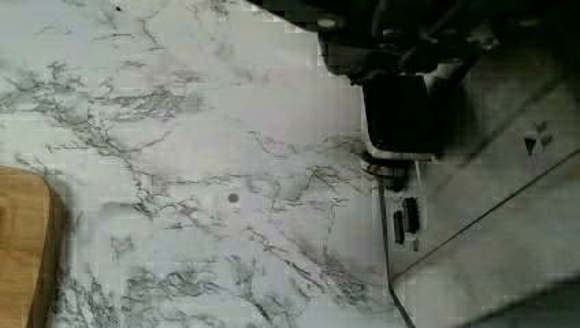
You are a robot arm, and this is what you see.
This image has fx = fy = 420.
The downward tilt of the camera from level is 60°.
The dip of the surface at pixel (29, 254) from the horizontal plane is 2°.
